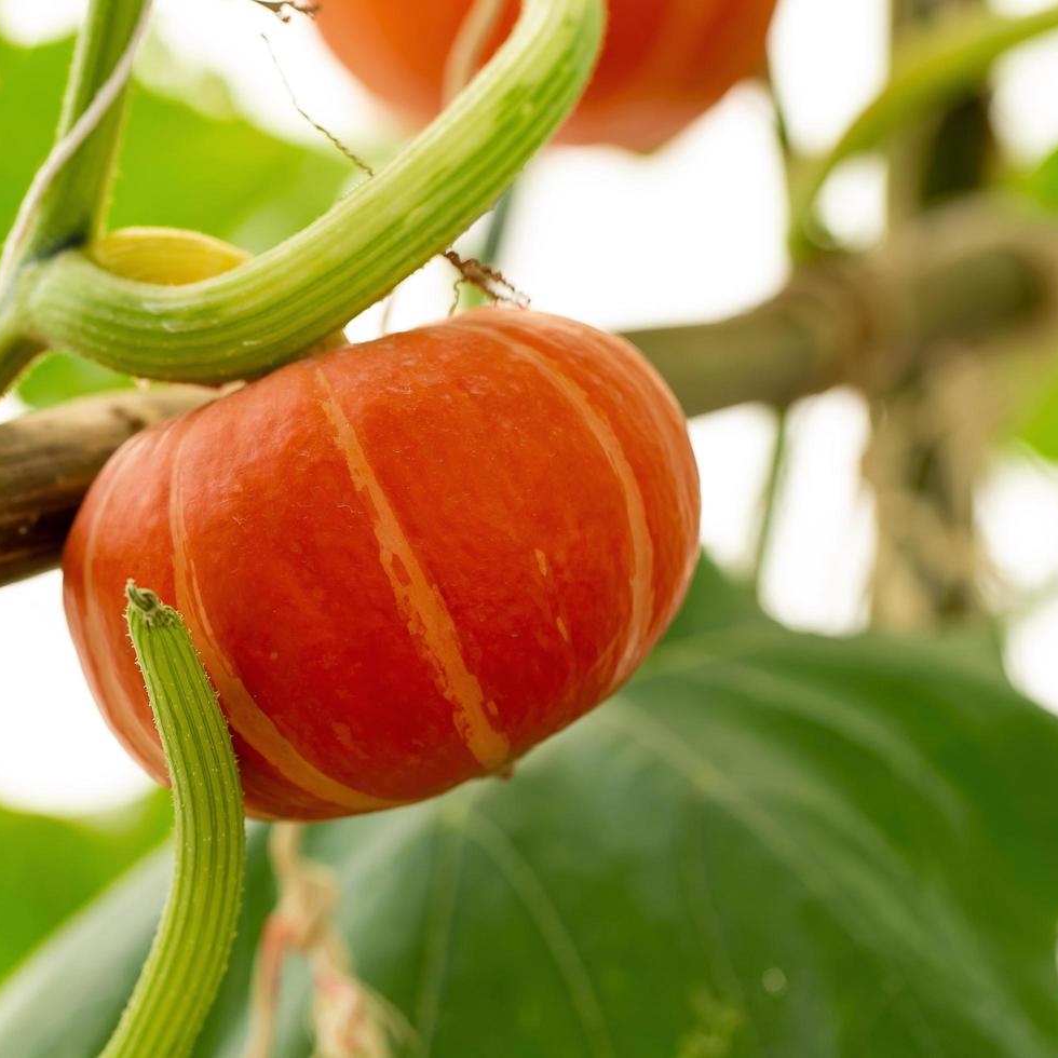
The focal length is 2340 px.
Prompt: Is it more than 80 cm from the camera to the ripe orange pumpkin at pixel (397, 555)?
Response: nope

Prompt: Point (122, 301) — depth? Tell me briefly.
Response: Looks like 47 cm.

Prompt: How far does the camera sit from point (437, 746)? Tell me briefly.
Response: Looks like 46 cm.

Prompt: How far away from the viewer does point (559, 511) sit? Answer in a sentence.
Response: That's 46 cm.

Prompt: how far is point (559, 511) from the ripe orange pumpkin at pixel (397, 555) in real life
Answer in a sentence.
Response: That's roughly 3 cm.

